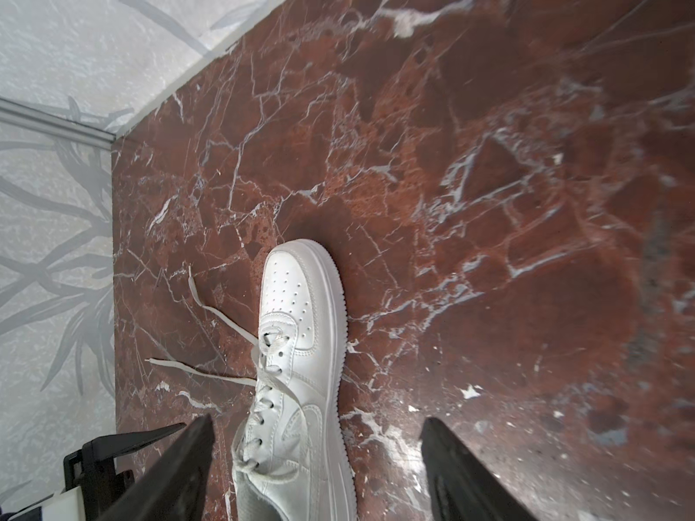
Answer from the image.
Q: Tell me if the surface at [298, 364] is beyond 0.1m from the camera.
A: yes
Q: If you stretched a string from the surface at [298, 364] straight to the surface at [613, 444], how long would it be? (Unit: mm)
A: About 208mm apart.
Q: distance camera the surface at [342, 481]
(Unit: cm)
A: 27.2cm, roughly.
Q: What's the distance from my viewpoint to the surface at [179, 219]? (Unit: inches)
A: About 17.8in.
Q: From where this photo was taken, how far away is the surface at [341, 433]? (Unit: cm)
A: The camera is 29.1cm from the surface at [341, 433].
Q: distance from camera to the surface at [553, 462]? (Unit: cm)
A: Around 21.2cm.
